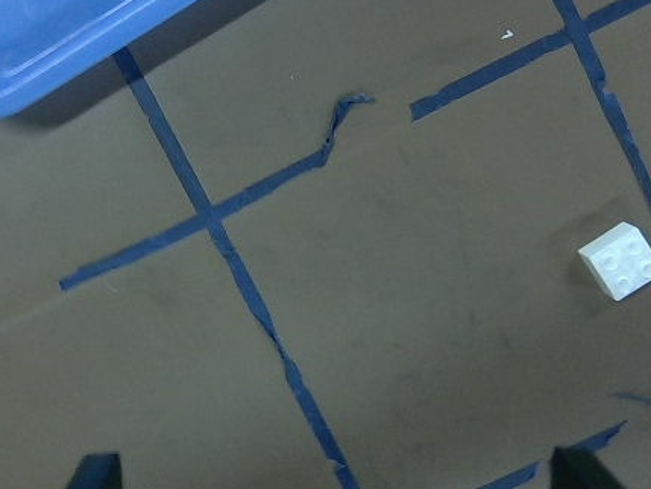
Seen from the camera, the spot at <22, 432> lies at a depth of 442 mm.
The distance from the camera to the spot at <512, 350> comes out to 443 mm.
The actual distance between the spot at <528, 433> and the spot at <22, 432> is close to 320 mm.
The distance from the camera to the spot at <528, 433> is 454 mm.
By my estimate, the spot at <477, 122> is 415 mm from the camera.
Looking through the camera, the spot at <267, 78> is about 405 mm away.
